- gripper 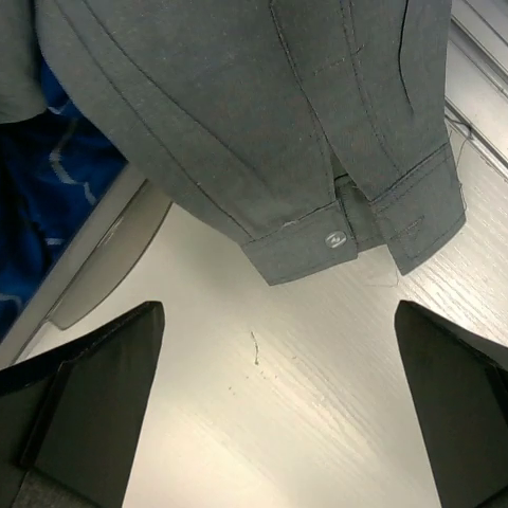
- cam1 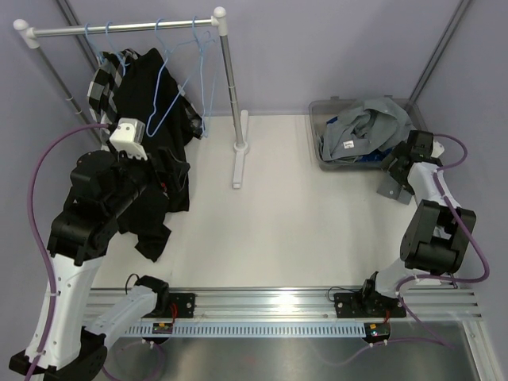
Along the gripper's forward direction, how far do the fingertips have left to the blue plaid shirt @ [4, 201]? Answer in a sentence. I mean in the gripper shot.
Along the tool axis, the blue plaid shirt @ [4, 201] sits beyond the tool tip by 5.0 cm.
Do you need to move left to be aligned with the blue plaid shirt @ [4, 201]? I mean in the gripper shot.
yes
